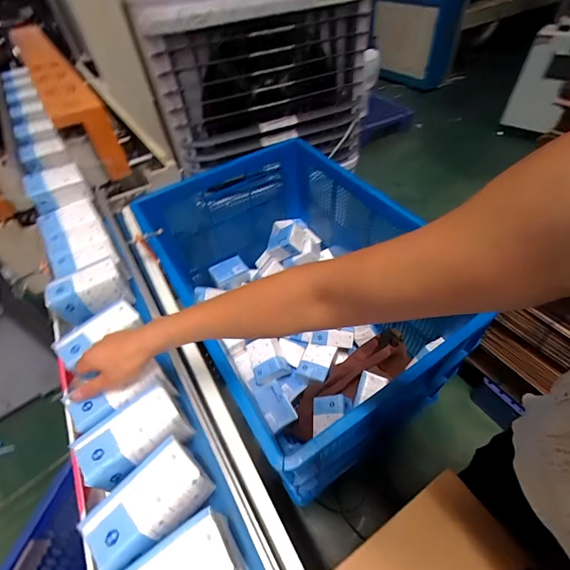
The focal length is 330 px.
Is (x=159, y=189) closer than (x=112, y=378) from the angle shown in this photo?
No

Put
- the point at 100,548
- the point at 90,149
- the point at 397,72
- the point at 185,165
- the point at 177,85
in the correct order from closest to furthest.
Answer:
the point at 100,548 → the point at 90,149 → the point at 177,85 → the point at 185,165 → the point at 397,72

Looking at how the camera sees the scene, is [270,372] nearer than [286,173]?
Yes

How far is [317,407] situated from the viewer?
82.4cm

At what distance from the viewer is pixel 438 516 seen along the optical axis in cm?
43.1

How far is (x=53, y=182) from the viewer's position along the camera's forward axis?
70.8 cm

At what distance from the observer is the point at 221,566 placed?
308 mm

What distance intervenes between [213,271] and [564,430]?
985 mm

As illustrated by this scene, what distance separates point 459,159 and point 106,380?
218.9 cm

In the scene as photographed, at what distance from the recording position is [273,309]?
0.352 metres

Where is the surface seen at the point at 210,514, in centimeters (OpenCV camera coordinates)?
(-7.7, 23.6, 33.3)

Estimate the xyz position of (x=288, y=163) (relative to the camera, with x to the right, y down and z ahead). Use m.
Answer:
(0.012, -0.389, 1.050)

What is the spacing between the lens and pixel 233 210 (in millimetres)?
1084

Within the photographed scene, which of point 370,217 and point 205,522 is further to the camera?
point 370,217

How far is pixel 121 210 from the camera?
85.2 cm

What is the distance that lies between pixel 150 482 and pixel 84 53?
1975 millimetres

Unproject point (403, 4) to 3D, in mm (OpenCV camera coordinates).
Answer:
(500, -1186, 1392)

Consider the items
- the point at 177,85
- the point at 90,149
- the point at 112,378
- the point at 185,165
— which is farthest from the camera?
the point at 185,165

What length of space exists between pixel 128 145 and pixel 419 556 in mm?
1453

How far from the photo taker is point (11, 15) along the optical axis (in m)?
1.660

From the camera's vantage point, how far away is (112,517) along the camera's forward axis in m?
0.337

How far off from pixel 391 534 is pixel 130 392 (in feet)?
1.283

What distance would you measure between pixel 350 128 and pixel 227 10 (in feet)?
1.955
